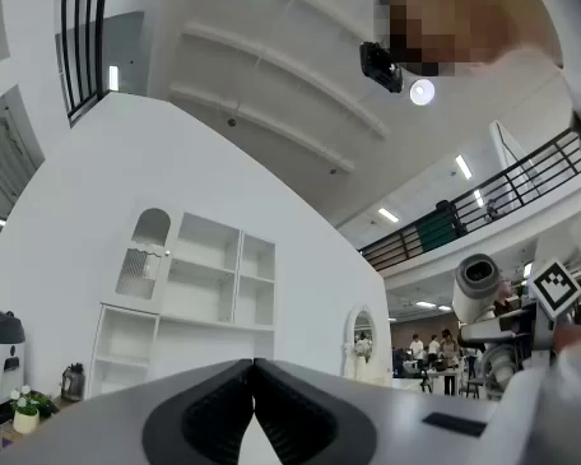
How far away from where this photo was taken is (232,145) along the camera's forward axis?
212.2cm

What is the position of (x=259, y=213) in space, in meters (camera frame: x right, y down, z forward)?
(-0.287, -0.183, 1.798)

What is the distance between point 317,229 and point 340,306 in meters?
0.867

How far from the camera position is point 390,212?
5778 millimetres

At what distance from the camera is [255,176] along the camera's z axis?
2.048 meters

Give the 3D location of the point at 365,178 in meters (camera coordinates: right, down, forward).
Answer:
(2.173, -1.575, 5.644)

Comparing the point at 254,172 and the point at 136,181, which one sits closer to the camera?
the point at 136,181

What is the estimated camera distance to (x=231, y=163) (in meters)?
1.940

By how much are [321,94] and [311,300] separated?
4.812m

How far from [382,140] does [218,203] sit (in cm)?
539.7

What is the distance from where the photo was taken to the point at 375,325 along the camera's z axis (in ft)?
6.423

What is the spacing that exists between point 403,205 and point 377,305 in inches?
169.95

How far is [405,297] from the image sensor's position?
540.5cm

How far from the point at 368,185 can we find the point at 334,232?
385.1cm

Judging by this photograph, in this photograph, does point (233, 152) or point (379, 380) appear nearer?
point (379, 380)

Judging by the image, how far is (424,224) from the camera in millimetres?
4277

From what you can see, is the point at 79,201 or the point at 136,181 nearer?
the point at 79,201

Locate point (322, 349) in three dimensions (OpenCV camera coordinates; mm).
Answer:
(319, 1002, 1497)

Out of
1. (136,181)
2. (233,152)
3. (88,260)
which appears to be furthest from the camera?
(233,152)

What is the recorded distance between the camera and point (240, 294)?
4.288 feet

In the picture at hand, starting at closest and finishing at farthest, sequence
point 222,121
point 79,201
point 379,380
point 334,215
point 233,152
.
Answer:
1. point 79,201
2. point 379,380
3. point 233,152
4. point 222,121
5. point 334,215

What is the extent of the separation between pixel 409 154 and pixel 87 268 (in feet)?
20.747

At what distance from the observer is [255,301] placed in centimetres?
135.7
